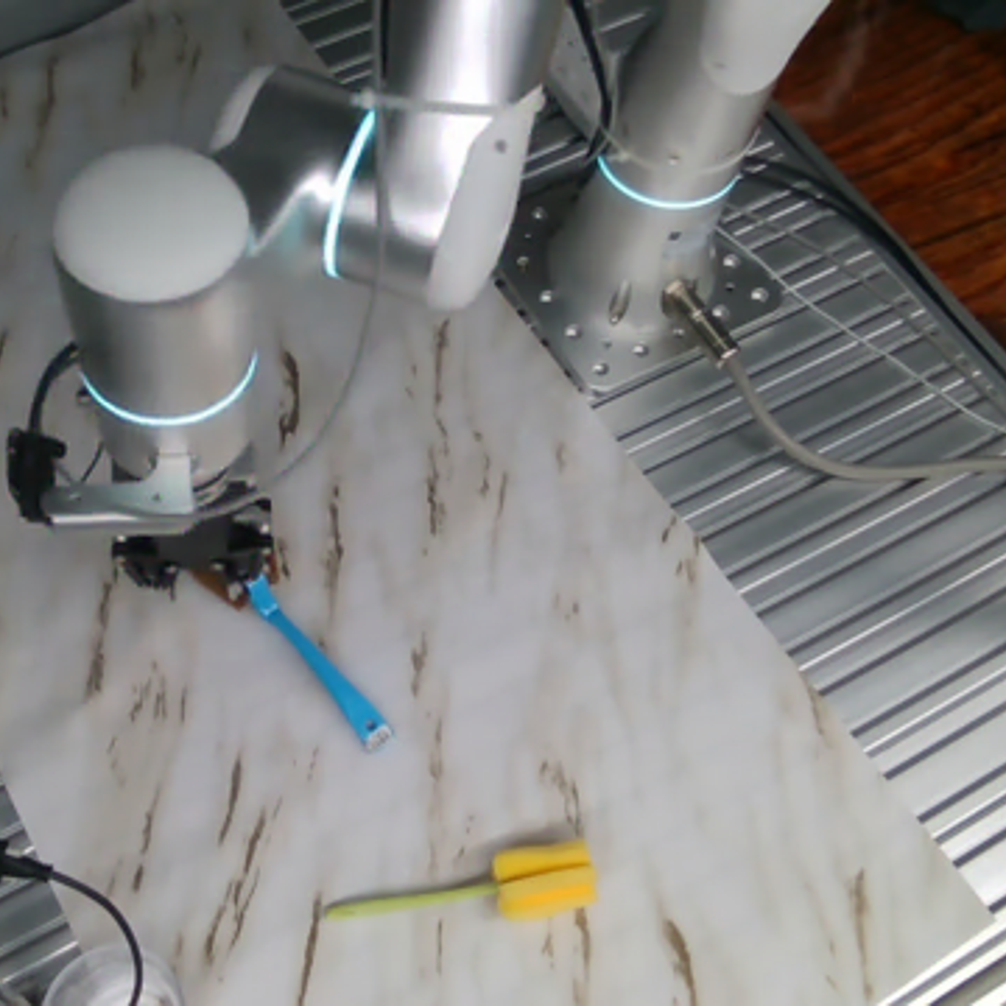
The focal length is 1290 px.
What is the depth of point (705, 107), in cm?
98.3
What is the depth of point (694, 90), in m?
0.972
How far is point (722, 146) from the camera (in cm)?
102.4
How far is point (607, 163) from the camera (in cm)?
109.1
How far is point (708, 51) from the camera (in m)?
0.933
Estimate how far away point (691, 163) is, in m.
1.036
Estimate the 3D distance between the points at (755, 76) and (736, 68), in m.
0.027
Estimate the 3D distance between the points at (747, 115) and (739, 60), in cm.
7.7
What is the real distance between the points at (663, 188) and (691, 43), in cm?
14.7
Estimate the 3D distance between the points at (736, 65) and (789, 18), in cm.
4.7
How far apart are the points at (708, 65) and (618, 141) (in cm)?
12.5
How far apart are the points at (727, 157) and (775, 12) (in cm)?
15.8
